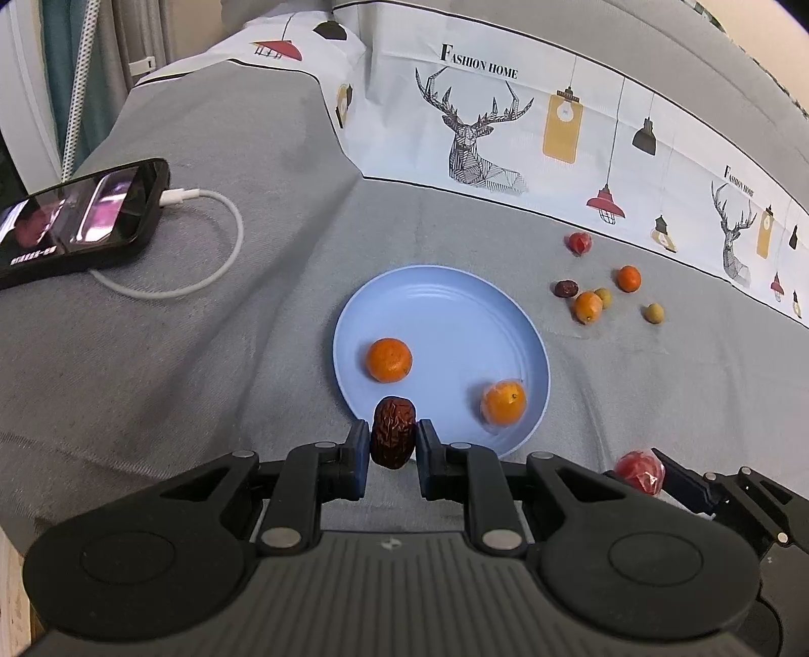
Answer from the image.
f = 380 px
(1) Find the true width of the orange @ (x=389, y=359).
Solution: 38 mm
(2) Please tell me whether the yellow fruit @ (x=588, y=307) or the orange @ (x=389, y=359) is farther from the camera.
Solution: the yellow fruit
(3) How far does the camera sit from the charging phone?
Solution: 150 mm
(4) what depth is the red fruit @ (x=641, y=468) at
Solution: 161 mm
